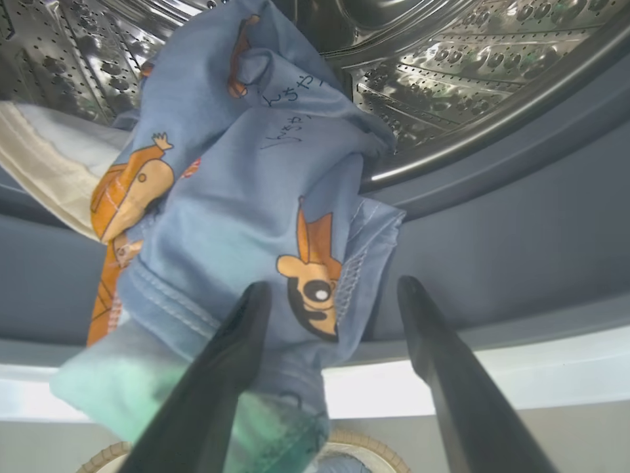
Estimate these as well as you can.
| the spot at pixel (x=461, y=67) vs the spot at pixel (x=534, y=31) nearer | the spot at pixel (x=534, y=31) |
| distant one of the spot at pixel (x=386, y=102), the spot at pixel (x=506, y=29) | the spot at pixel (x=386, y=102) |
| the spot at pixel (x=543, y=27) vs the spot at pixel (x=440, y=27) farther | the spot at pixel (x=440, y=27) |
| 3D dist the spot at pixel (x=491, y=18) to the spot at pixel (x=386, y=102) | 11.5 cm |
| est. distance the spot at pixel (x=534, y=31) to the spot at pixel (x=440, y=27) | 8.8 cm |
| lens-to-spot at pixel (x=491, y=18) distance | 25.9 cm |
